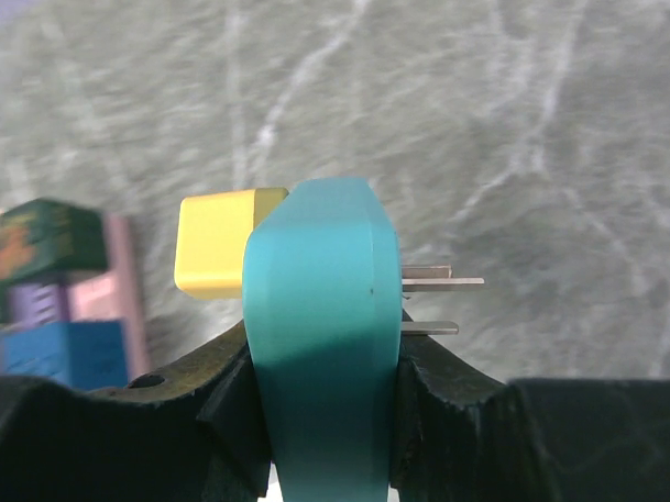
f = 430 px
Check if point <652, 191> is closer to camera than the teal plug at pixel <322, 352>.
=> no
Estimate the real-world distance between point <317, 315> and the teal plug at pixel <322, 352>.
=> ~8 millimeters
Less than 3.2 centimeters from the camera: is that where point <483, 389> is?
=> no
